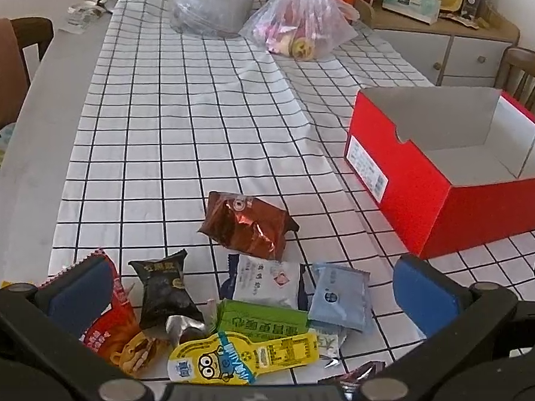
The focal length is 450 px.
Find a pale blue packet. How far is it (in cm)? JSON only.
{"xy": [338, 295], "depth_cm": 38.5}
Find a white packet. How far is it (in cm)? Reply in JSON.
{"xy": [266, 280], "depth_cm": 40.4}
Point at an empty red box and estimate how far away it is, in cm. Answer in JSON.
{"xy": [468, 196], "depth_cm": 41.5}
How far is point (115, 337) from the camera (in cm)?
30.5
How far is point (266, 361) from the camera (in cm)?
32.6
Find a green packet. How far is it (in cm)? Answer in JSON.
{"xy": [259, 319], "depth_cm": 36.2}
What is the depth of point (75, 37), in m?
0.905
